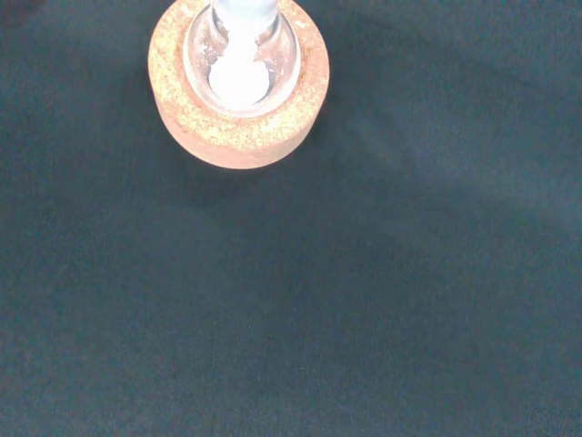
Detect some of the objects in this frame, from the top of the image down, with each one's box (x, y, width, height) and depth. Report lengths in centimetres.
round cork stand: [148, 0, 181, 169], 23.8 cm
clear glass flask: [184, 0, 117, 118], 23.0 cm

